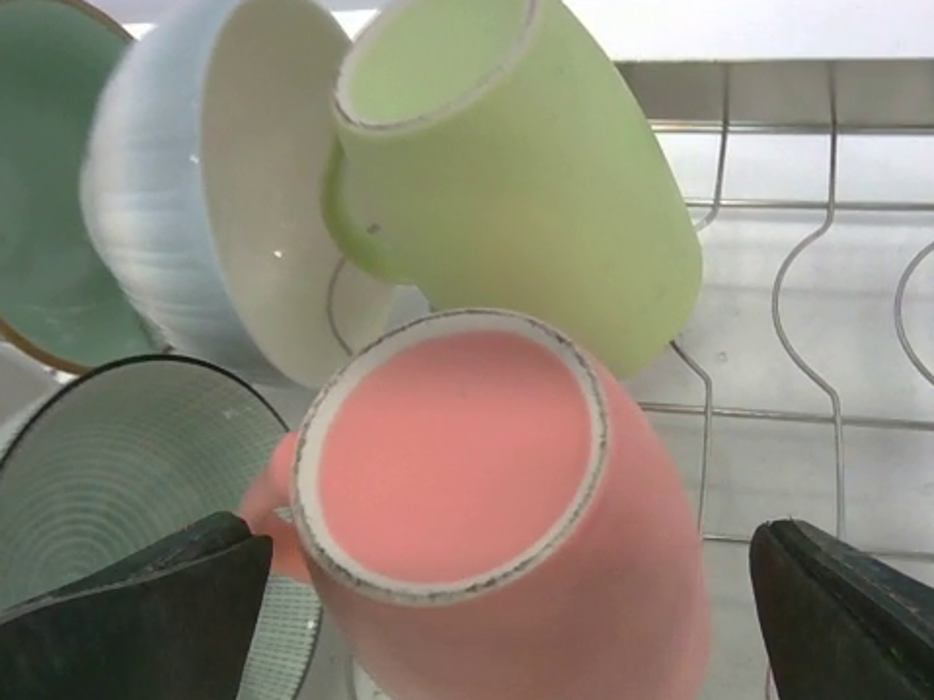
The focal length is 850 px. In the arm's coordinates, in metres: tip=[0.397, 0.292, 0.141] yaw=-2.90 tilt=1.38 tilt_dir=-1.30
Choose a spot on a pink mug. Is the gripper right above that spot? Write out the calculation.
Pink mug: pixel (490, 537)
Spot straight below the gripper: (505, 533)
Offset right in the picture ≈ 0.001 m
Offset up in the picture ≈ -0.006 m
Picture right, in the arm's axes = (cos(yaw), sin(yaw)) = (cos(-2.90), sin(-2.90)) = (-0.971, -0.239)
Picture up, in the arm's axes = (-sin(yaw), cos(yaw)) = (0.239, -0.971)
Move = offset right × picture right + offset up × picture up = 0.001 × (-0.971, -0.239) + (-0.006) × (0.239, -0.971) = (-0.002, 0.006) m
Target = tip + move = (0.397, 0.292) + (-0.002, 0.006) = (0.395, 0.298) m
Length of the move = √((-0.002)² + 0.006²) = 0.006 m
Lined up (within 0.02 m)? 0.006 < 0.02, so yes
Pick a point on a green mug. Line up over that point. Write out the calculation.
Green mug: pixel (502, 168)
Spot straight below the gripper: (505, 533)
Offset right in the picture ≈ -0.003 m
Offset up in the picture ≈ 0.094 m
Picture right, in the arm's axes = (cos(yaw), sin(yaw)) = (cos(-2.90), sin(-2.90)) = (-0.971, -0.239)
Picture up, in the arm's axes = (-sin(yaw), cos(yaw)) = (0.239, -0.971)
Move = offset right × picture right + offset up × picture up = -0.003 × (-0.971, -0.239) + 0.094 × (0.239, -0.971) = (0.025, -0.091) m
Target = tip + move = (0.397, 0.292) + (0.025, -0.091) = (0.422, 0.201) m
Length of the move = √(0.025² + (-0.091)²) = 0.094 m
Lined up before the move (within 0.02 m)? 0.094 ≥ 0.02, so no
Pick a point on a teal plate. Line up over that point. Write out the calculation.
Teal plate: pixel (135, 451)
Spot straight below the gripper: (505, 533)
Offset right in the picture ≈ -0.106 m
Offset up in the picture ≈ 0.047 m
Picture right, in the arm's axes = (cos(yaw), sin(yaw)) = (cos(-2.90), sin(-2.90)) = (-0.971, -0.239)
Picture up, in the arm's axes = (-sin(yaw), cos(yaw)) = (0.239, -0.971)
Move = offset right × picture right + offset up × picture up = -0.106 × (-0.971, -0.239) + 0.047 × (0.239, -0.971) = (0.114, -0.020) m
Target = tip + move = (0.397, 0.292) + (0.114, -0.020) = (0.511, 0.272) m
Length of the move = √(0.114² + (-0.020)²) = 0.116 m
Lined up before the move (within 0.02 m)? 0.116 ≥ 0.02, so no
